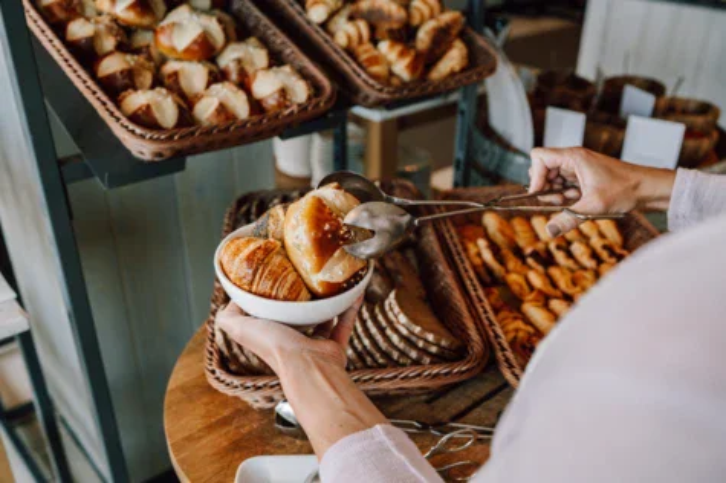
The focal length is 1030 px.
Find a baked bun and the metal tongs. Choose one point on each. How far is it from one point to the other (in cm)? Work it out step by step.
Baked bun: pixel (323, 240), depth ≈ 90.7 cm
Metal tongs: pixel (405, 223), depth ≈ 97.3 cm
Difference in the image plane ≈ 7.7 cm
Depth difference = 97.3 - 90.7 = 6.6 cm
Distance = sqrt(difference in the image plane^2 + depth difference^2) = sqrt(7.7^2 + 6.6^2) = 10.1 cm
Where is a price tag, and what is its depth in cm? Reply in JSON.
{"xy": [653, 142], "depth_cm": 152.6}
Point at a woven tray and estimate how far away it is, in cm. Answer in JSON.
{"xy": [370, 376], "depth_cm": 106.6}
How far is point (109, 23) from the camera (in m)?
1.144
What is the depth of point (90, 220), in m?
1.418
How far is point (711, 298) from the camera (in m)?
0.563
